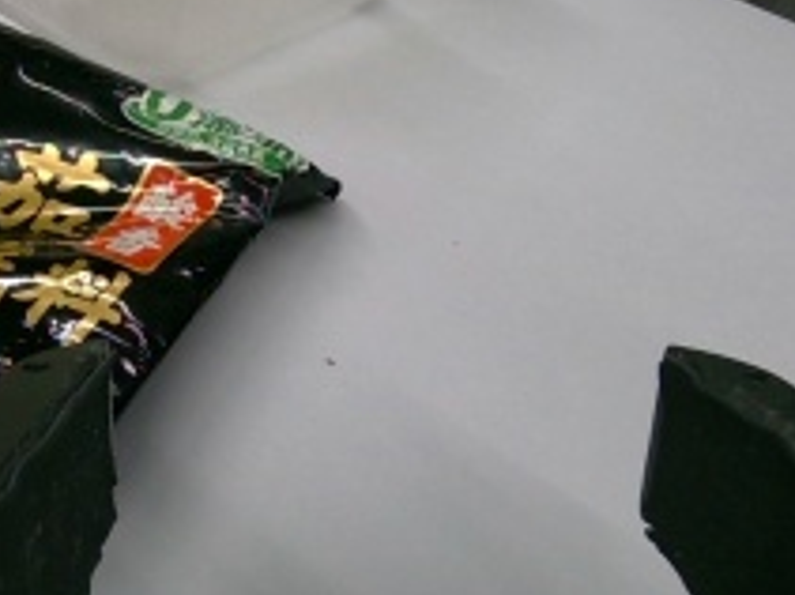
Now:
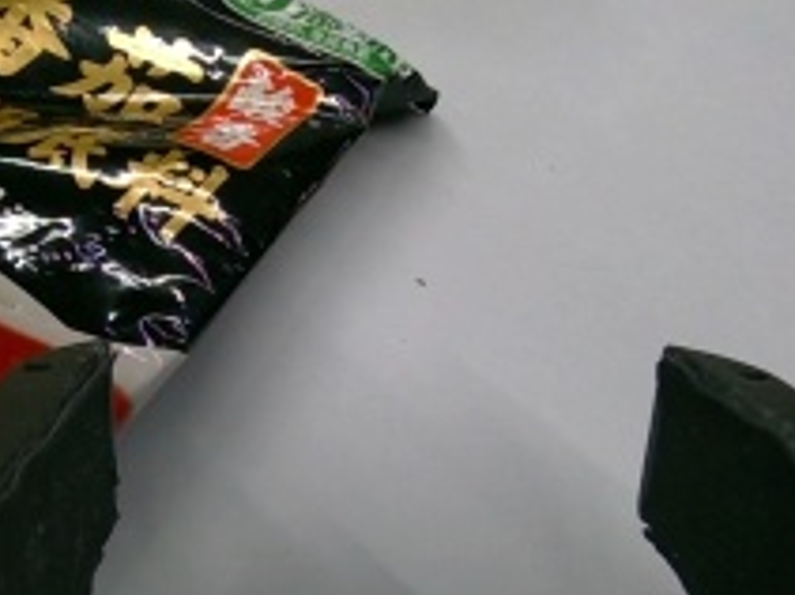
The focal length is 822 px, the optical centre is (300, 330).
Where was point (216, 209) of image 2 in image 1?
[121, 312]
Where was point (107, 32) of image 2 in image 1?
[16, 151]
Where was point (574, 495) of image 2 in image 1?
[481, 557]
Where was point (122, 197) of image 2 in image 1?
[29, 309]
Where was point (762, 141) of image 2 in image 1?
[654, 200]
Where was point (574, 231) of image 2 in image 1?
[477, 301]
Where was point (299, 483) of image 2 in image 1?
[215, 568]
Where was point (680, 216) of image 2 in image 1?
[577, 279]
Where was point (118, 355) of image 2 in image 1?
hidden
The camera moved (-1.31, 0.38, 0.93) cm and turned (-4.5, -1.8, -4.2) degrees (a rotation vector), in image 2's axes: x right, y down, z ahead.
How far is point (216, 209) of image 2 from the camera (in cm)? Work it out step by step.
In image 1: (121, 312)
Lens distortion: small
Without the rotation = (121, 312) rotated by (4.5, 1.8, 4.2) degrees = (151, 235)
Parallax in x = 151 - 216 = -65 px
Pixels from centre = 151 - 300 = -149 px
Depth = (focal length · move right - pixels from centre · move ahead) / parallax = (822 · (-1.31) - (-149) · 0.93) / (-65) = (-1076.82 - (-138.57)) / (-65) = -938.25 / (-65) = 14.4 cm
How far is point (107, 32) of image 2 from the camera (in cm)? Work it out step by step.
In image 1: (16, 151)
Lens distortion: small
Without the rotation = (16, 151) rotated by (4.5, 1.8, 4.2) degrees = (55, 64)
Parallax in x = 55 - 107 = -52 px
Pixels from centre = 55 - 300 = -245 px
Depth = (focal length · move right - pixels from centre · move ahead) / parallax = (822 · (-1.31) - (-245) · 0.93) / (-52) = (-1076.82 - (-227.85)) / (-52) = -848.97 / (-52) = 16.3 cm
